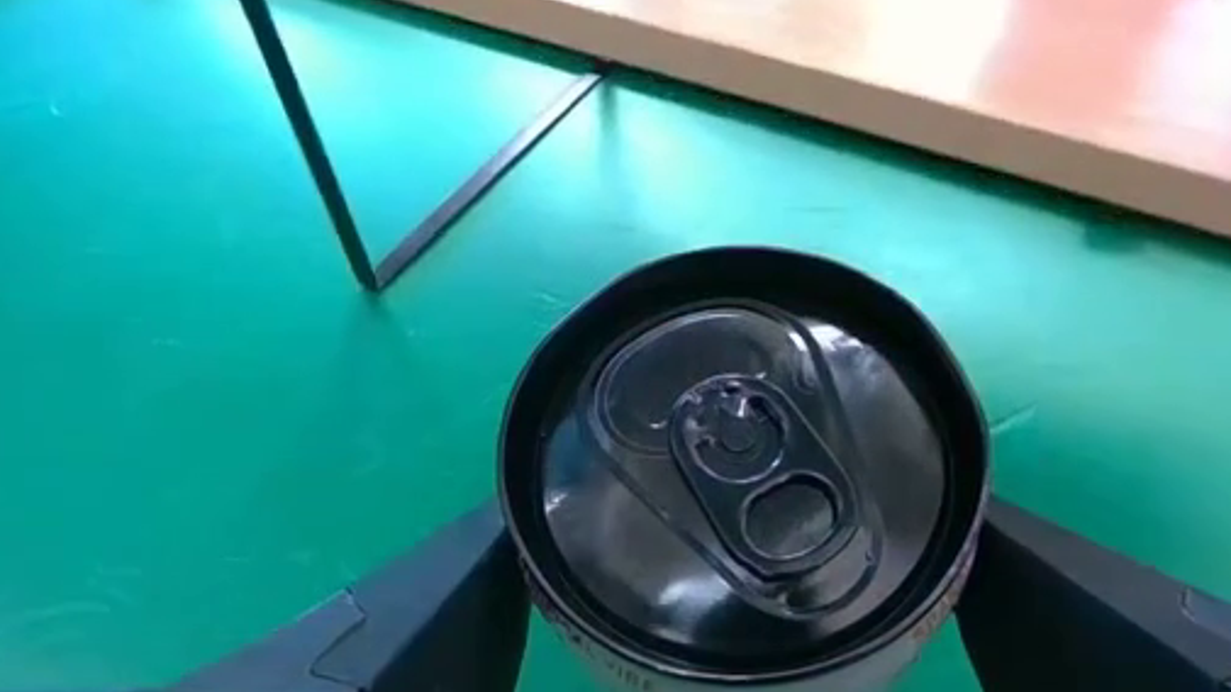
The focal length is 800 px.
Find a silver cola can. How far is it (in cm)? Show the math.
Pixel: (744, 447)
Edges: (595, 297), (901, 670)
Apparent span = sqrt((901 - 595)**2 + (670 - 297)**2) = 482 px
Actual span ~ 5.6 cm
Depth = focal length * actual span / apparent span = 800 * 5.6 / 482 = 9.3 cm
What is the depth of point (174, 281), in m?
0.340
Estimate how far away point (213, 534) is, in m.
0.268
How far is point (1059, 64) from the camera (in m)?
0.178
